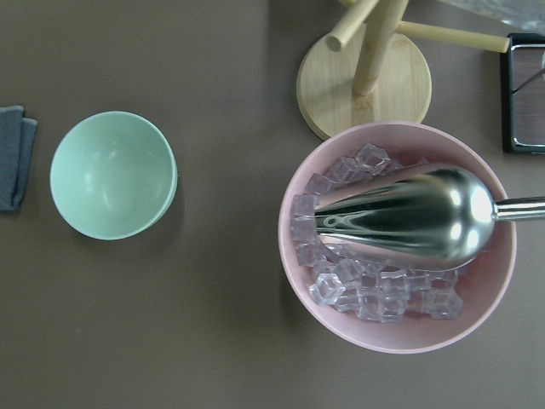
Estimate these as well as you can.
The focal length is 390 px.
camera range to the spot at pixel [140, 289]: 446 mm.
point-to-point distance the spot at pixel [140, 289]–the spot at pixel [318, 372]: 216 mm.
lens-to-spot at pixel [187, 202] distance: 453 mm.
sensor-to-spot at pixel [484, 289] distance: 338 mm.
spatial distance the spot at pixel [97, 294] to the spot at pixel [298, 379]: 244 mm.
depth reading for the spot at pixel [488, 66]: 441 mm.
